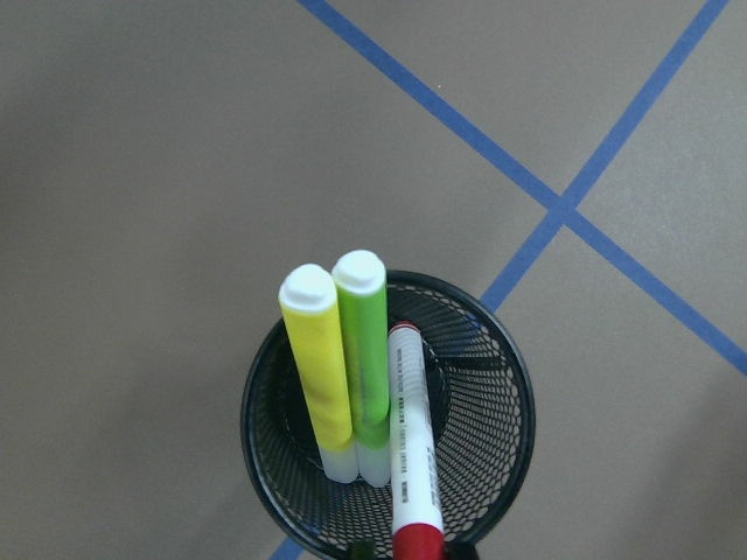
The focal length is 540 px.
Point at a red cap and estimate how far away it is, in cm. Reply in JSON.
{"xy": [418, 541], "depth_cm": 14.7}
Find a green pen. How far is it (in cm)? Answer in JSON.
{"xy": [358, 273], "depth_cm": 14.7}
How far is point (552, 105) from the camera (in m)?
0.287
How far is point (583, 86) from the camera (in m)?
0.290
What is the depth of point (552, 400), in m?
0.266
